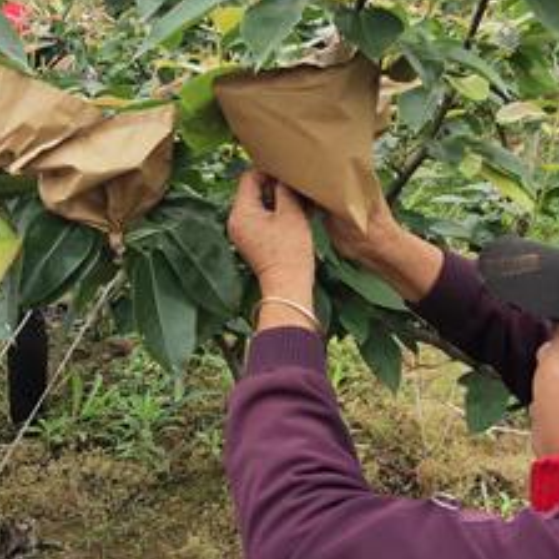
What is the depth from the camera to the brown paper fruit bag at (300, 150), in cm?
104.1
